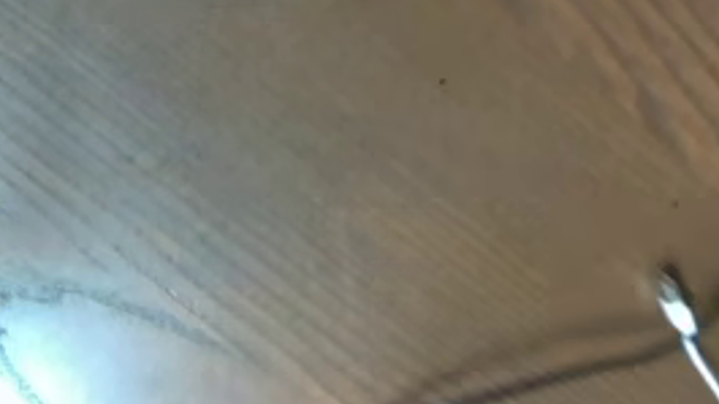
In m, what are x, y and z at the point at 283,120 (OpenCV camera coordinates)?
(-0.030, -0.032, 0.349)

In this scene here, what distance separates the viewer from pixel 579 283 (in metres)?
0.390

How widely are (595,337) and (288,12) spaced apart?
199 millimetres

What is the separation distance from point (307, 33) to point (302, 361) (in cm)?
13.8

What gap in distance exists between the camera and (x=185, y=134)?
344 mm

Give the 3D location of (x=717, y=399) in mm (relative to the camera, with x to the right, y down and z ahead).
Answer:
(171, 94, 418)

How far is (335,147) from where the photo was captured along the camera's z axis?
35.6cm

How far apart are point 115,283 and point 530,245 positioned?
174 mm

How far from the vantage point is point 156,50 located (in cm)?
33.4

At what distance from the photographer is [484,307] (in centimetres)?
38.5

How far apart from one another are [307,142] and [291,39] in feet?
0.136

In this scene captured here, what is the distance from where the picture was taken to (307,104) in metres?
0.349

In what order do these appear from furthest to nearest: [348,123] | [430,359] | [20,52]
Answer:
[430,359]
[348,123]
[20,52]

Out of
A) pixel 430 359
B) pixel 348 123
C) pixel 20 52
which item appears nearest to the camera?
pixel 20 52

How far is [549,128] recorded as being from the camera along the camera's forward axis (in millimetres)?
369

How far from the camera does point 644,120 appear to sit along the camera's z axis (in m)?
0.375

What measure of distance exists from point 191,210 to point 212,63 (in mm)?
59

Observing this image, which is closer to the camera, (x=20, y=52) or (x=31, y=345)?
(x=20, y=52)

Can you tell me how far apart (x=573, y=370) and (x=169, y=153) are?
204 mm

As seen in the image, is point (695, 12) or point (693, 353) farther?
point (693, 353)

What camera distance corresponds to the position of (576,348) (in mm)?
398

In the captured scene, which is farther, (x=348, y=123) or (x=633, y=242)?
(x=633, y=242)

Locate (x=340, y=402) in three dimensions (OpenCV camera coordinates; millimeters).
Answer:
(-8, 86, 386)
